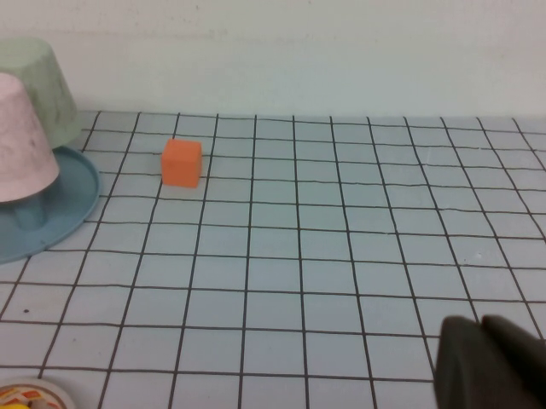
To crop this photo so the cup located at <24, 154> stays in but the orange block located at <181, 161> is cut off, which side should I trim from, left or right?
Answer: Right.
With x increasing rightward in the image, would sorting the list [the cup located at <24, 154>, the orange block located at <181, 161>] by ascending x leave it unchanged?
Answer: Yes.
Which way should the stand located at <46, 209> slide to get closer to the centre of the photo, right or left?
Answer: Right.
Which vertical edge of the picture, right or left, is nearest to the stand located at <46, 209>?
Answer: Left.
